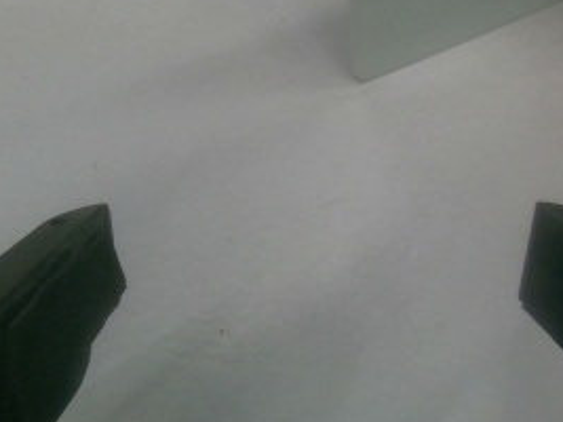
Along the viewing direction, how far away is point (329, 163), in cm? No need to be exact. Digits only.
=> 17
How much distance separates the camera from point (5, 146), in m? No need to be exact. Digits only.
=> 0.16
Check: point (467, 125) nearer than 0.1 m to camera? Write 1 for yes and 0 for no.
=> 0
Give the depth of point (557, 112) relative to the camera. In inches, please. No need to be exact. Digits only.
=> 8
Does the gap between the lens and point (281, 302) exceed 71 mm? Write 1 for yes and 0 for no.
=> 1
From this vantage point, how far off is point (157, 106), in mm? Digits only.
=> 179
